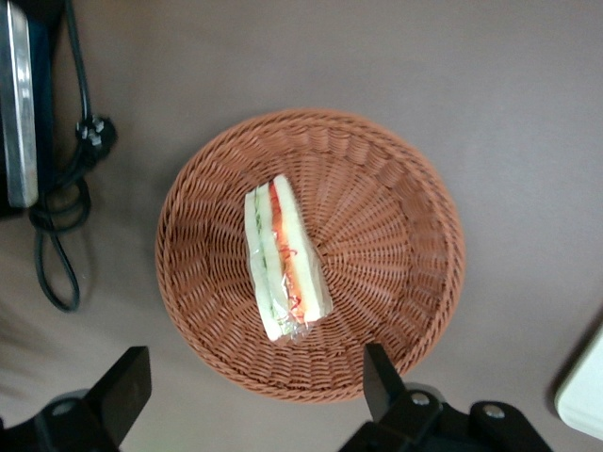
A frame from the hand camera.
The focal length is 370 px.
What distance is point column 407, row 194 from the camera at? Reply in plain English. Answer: The depth at point column 407, row 194 is 355 mm.
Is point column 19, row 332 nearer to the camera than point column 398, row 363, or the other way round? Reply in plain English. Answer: When point column 398, row 363 and point column 19, row 332 are compared by distance to the camera, the closer is point column 398, row 363.
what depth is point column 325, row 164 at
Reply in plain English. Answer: In this image, the depth of point column 325, row 164 is roughly 370 mm.
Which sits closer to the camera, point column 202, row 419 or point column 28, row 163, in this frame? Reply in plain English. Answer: Out of point column 202, row 419 and point column 28, row 163, closest to the camera is point column 28, row 163.
